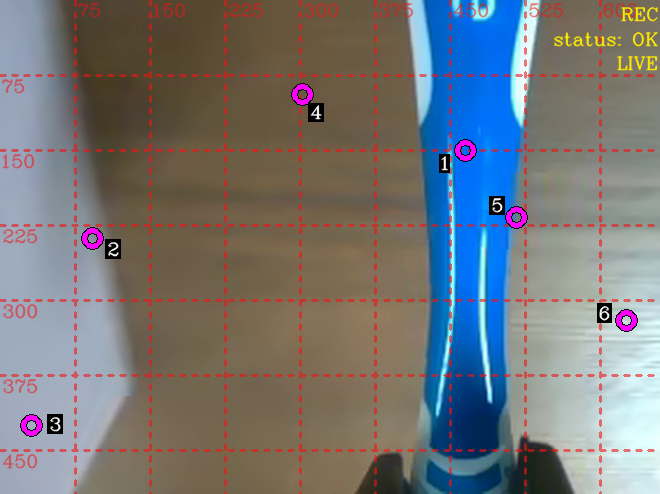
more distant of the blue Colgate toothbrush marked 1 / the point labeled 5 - The point labeled 5
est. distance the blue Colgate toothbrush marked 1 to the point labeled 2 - 169 millimeters
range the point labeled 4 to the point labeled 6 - 119 millimeters
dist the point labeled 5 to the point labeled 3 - 134 millimeters
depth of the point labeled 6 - 225 millimeters
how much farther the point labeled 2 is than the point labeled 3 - 36 millimeters
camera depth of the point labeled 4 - 204 millimeters
